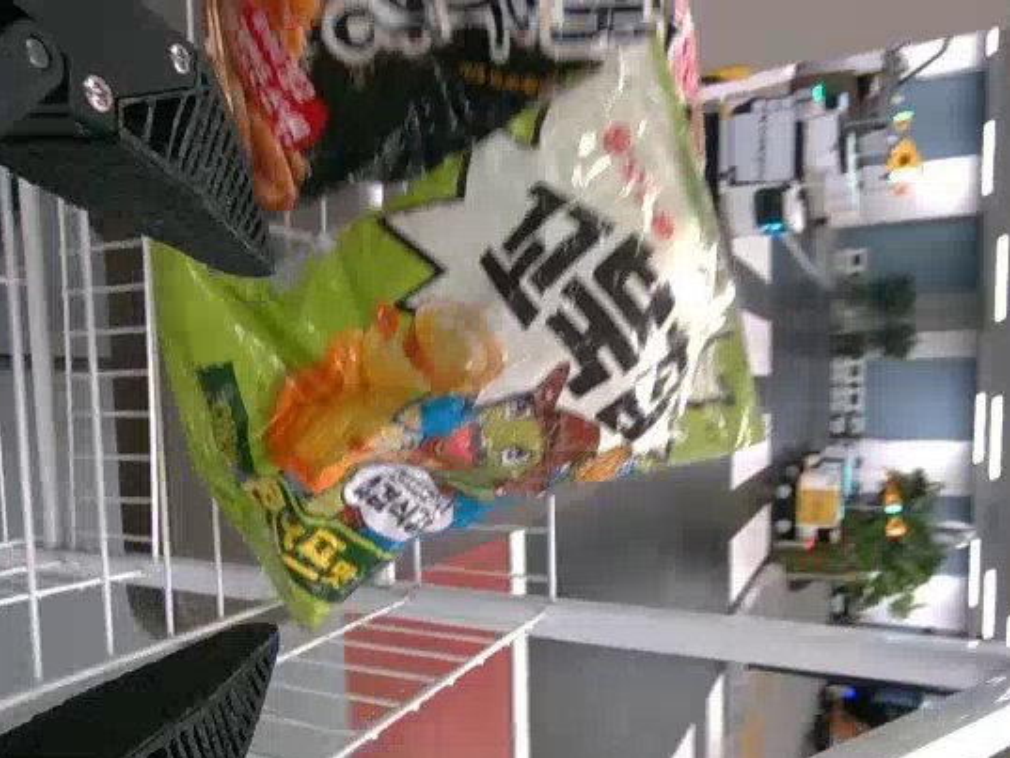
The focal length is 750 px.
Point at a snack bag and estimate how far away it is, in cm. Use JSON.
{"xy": [510, 333], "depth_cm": 26.4}
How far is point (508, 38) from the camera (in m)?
0.28
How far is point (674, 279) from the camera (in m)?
0.28
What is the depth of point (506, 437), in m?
0.27
